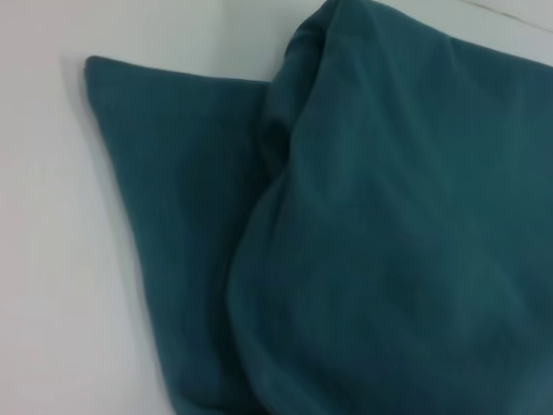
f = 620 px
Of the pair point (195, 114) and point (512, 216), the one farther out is point (512, 216).
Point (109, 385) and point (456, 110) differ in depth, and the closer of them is point (109, 385).
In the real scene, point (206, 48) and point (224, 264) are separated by 4 inches, point to point.
